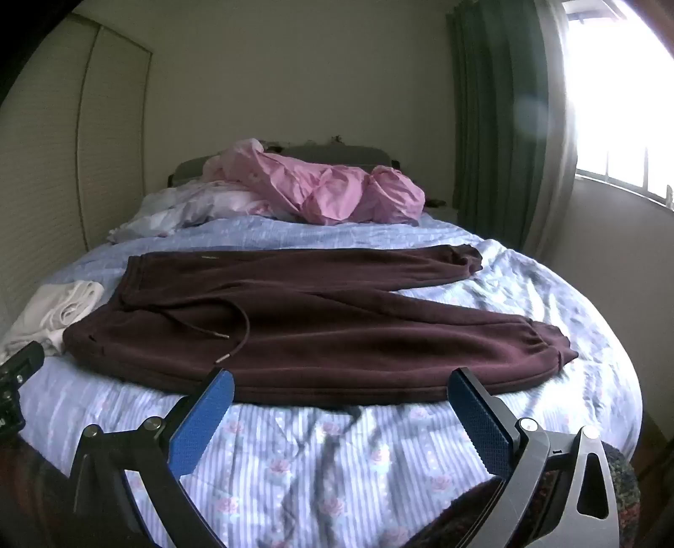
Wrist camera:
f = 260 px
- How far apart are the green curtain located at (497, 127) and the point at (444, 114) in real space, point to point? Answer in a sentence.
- Measured point to point, the green curtain located at (497, 127) and the point at (444, 114) are 0.68 m apart.
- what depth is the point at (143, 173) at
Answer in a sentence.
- From the lens, the point at (143, 173) is about 1.71 m away.
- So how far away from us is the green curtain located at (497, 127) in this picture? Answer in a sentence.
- Along the camera's viewing axis, the green curtain located at (497, 127) is 1.35 m out.
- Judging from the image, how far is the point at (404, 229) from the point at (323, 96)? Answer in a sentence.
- The distance separating the point at (404, 229) and the point at (323, 96) is roughly 1.72 m.
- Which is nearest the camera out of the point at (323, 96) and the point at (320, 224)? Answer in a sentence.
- Between the point at (323, 96) and the point at (320, 224), the one that comes first in depth is the point at (320, 224).
